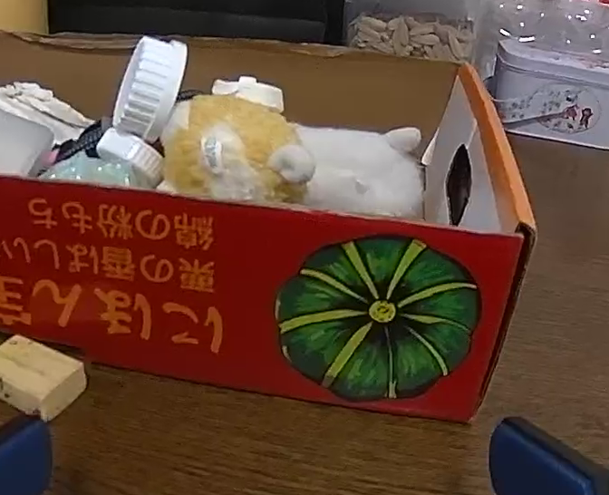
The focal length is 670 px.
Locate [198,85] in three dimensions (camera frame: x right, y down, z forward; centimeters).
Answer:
(-6.4, -9.9, 40.0)

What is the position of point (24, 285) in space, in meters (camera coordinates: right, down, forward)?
(-0.092, 0.012, 0.209)

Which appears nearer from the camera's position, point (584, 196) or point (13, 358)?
point (13, 358)

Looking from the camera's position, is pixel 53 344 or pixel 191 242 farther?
pixel 53 344

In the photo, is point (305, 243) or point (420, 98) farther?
point (420, 98)

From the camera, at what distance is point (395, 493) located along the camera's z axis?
185 millimetres

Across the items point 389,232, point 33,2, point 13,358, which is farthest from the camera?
point 33,2

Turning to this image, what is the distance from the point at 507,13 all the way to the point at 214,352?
0.458m

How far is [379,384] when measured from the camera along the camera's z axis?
20.7 cm

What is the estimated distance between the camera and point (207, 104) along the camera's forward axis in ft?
0.777

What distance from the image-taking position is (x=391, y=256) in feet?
0.603

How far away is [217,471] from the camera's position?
188 millimetres

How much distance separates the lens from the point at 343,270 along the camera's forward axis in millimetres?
188

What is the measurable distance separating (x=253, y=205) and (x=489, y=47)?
0.426m

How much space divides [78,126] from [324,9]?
0.242m

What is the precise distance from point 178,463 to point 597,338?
7.01 inches

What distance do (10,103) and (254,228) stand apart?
0.690 ft

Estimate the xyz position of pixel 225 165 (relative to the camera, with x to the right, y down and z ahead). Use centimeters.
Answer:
(-2.7, -2.8, 22.8)

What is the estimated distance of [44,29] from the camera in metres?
0.501

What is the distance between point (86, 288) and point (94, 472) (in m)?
0.058

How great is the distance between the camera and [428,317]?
19.2 centimetres

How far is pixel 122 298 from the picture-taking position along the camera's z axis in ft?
0.675

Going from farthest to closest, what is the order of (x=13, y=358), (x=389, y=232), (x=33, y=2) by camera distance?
(x=33, y=2) > (x=13, y=358) > (x=389, y=232)
